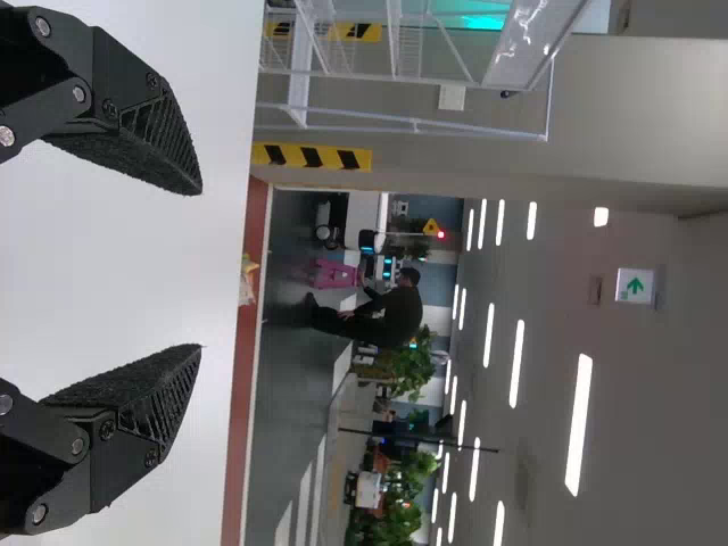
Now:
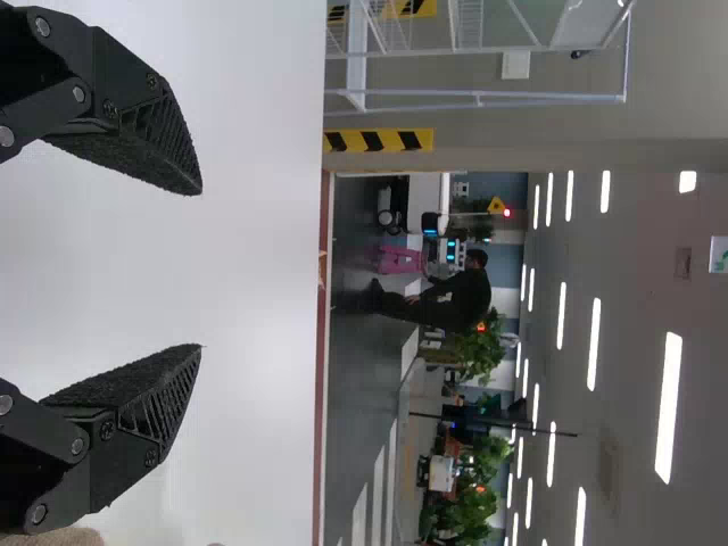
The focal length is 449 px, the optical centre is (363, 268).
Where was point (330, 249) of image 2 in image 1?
[264, 261]
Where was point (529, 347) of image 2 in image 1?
[458, 365]
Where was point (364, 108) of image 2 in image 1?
[305, 124]
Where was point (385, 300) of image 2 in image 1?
[319, 315]
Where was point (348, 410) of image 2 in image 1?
[276, 425]
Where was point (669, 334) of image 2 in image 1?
[581, 356]
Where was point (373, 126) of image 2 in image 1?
[313, 143]
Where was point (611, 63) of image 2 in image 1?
[536, 104]
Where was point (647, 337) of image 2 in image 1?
[563, 358]
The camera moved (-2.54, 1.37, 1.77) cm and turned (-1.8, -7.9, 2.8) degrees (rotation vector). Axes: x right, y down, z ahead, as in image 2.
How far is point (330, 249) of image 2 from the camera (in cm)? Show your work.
Match in image 1: (264, 261)
Lens distortion: small
Without the rotation = (264, 261) rotated by (1.8, 7.9, -2.8) degrees = (327, 250)
Parallax in x = 327 − 330 = -3 px, too small to triangulate
Depth ≈ 328.8 cm
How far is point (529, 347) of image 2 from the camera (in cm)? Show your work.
Match in image 1: (458, 365)
Lens distortion: small
Without the rotation = (458, 365) rotated by (1.8, 7.9, -2.8) degrees = (529, 347)
Parallax in x = 529 − 529 = 0 px, too small to triangulate
Depth ≈ 1040.9 cm
